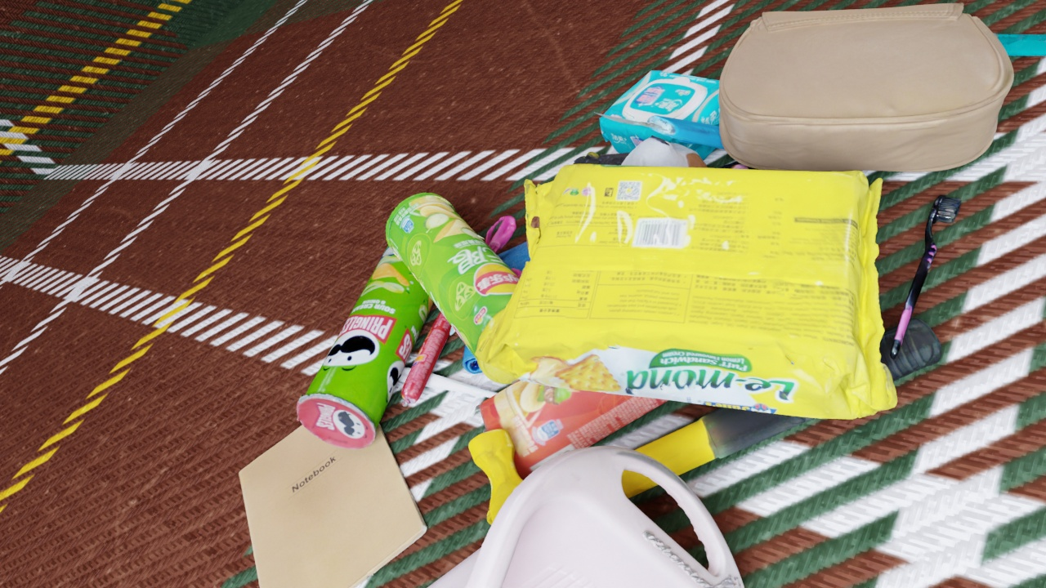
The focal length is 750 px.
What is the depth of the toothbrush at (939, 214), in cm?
49.4
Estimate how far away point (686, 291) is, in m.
0.445
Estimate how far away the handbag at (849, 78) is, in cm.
60.0
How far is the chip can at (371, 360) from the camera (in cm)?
71.0
